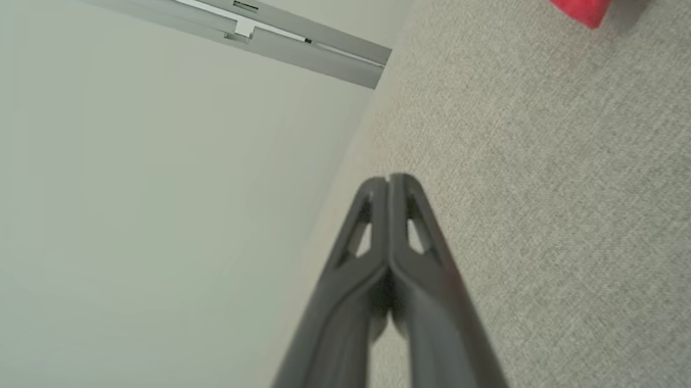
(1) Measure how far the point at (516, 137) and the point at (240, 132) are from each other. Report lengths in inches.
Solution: Just about 25.2 in.
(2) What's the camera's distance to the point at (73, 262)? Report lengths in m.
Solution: The depth is 0.905 m.
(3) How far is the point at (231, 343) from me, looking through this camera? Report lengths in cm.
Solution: It's about 111.1 cm away.
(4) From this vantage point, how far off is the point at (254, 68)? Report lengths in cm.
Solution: Somewhere near 74.7 cm.
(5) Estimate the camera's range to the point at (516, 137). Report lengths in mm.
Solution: Depth: 222 mm.
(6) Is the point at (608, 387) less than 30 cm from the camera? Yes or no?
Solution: Yes.
